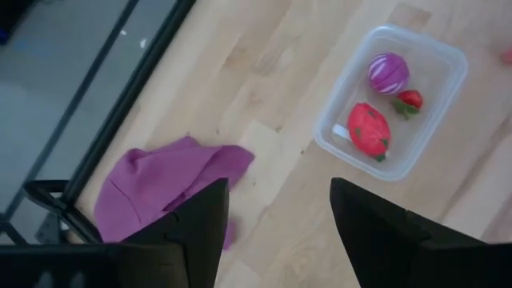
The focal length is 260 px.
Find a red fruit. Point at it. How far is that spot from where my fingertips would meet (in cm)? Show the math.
Where the fingertips would meet: at (282, 192), depth ≈ 11.0 cm
Red fruit: at (369, 130), depth ≈ 31.2 cm
Ahead = object depth − fingertip depth = 31.2 − 11.0 = 20.2 cm
Right of the fingertips ≈ 12.4 cm
Down from the fingertips ≈ -3.8 cm
Straight-line distance = √(ahead² + right² + down²) = √(20.2² + 12.4² + (-3.8)²) = 24.0 cm
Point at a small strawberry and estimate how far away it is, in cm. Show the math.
Position in the image: (408, 100)
Opposite edges: (401, 93), (415, 113)
Span in the image = √((415 − 401)² + (113 − 93)²) = 24 px
True span ≈ 3.1 cm
Depth = focal length × true span / span in the image = 260 × 3.1 / 24 = 33.6 cm
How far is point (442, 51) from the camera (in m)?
0.299
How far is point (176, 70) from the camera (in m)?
0.447
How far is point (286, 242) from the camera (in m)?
0.369
